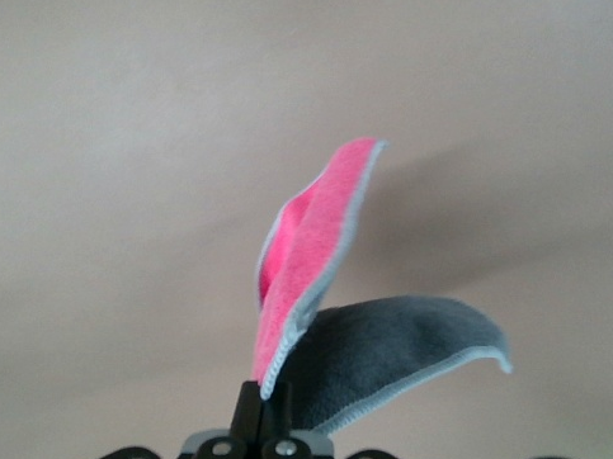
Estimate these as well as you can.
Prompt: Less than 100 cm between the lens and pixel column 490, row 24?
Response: yes

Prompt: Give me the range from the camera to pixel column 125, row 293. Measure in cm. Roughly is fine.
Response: about 60 cm

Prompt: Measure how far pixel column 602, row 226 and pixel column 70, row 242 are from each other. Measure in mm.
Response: about 623 mm

